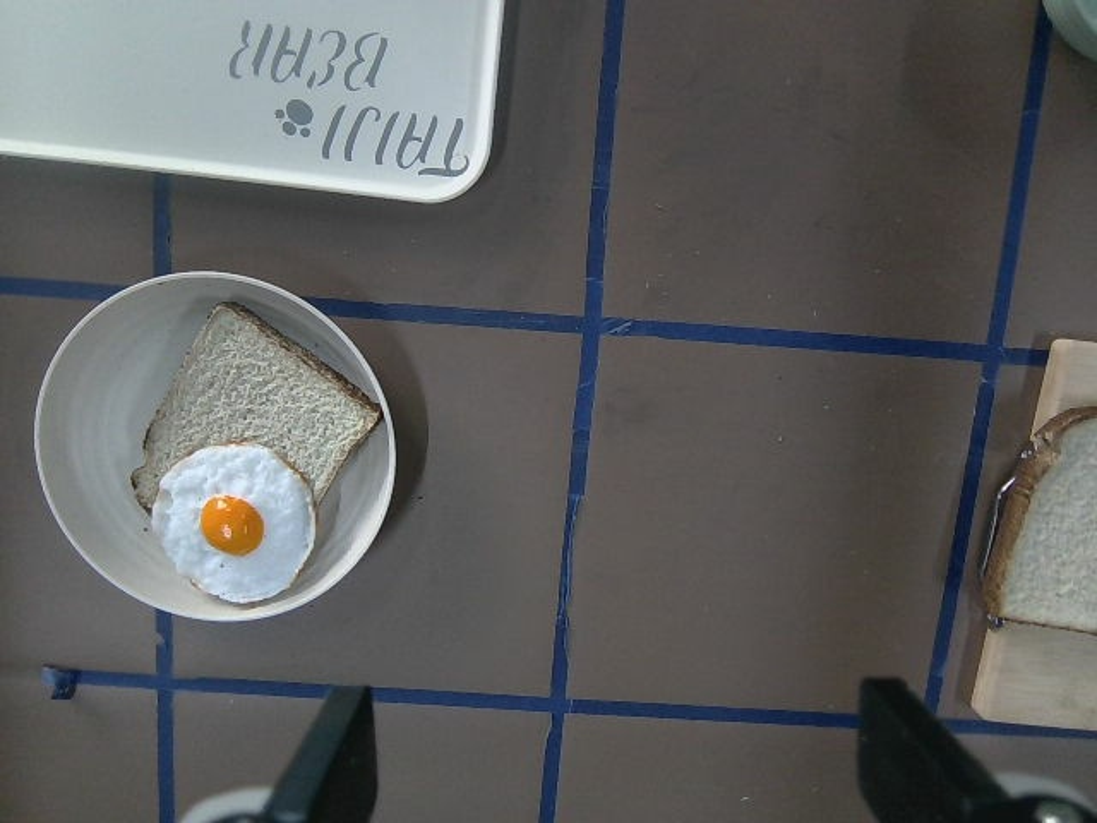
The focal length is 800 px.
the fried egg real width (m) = 0.09
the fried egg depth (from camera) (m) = 0.44
